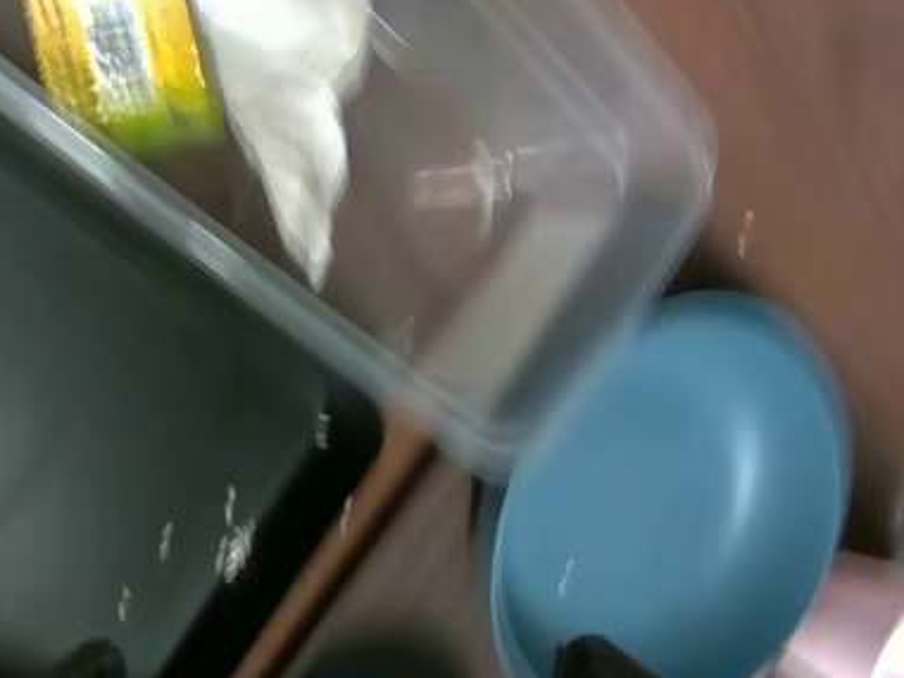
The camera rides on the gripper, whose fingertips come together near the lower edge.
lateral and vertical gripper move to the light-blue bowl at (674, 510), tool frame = Right 173 mm; down 155 mm.
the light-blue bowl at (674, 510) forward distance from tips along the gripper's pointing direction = 266 mm.
